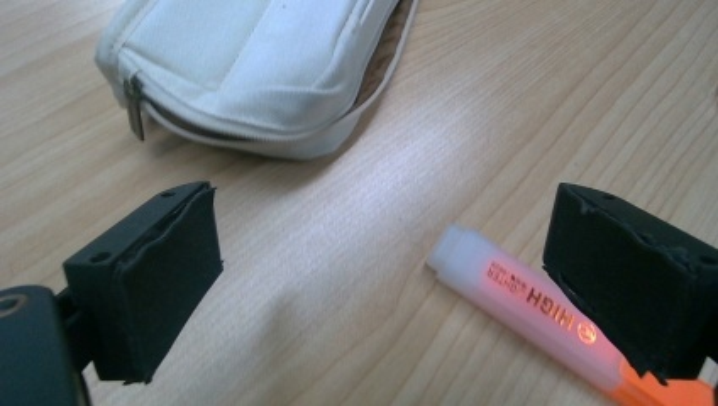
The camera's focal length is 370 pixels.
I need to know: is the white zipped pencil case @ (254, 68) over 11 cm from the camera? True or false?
true
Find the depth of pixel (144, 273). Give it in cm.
6.7 cm
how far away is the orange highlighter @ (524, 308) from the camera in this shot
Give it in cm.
14.1 cm
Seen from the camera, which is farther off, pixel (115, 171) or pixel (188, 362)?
pixel (115, 171)
